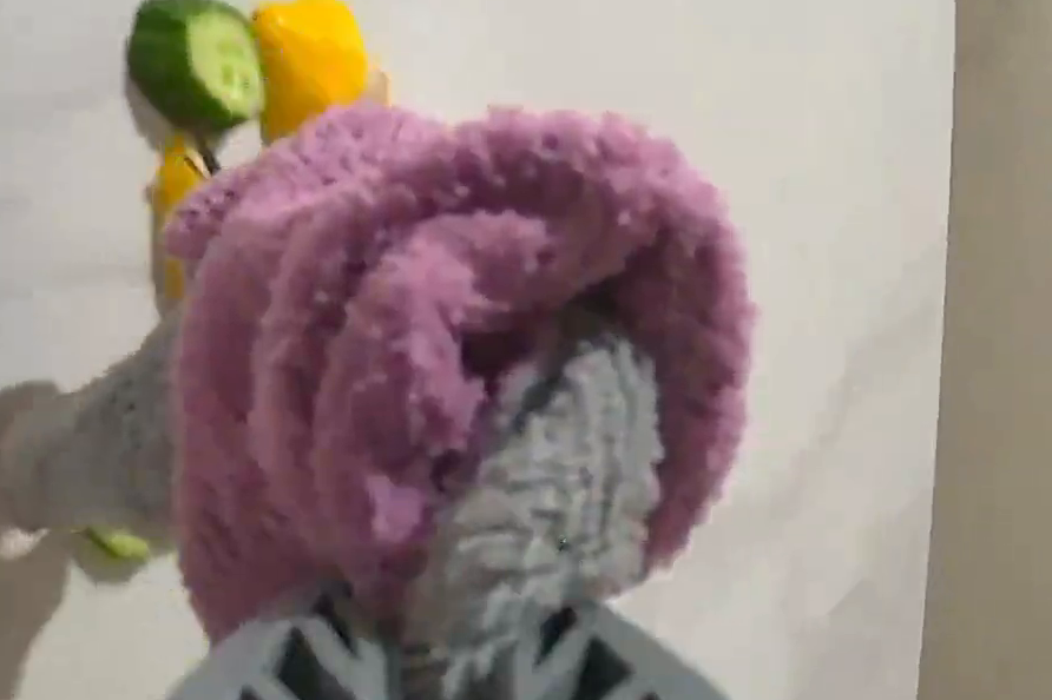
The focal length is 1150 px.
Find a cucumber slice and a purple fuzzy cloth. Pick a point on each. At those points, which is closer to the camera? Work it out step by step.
Cucumber slice: at (197, 72), depth ≈ 20.2 cm
Purple fuzzy cloth: at (375, 266), depth ≈ 10.6 cm
Depths: 10.6 < 20.2
Answer: purple fuzzy cloth
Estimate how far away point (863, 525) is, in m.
0.625
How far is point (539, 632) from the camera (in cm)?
9.8
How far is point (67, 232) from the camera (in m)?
0.188
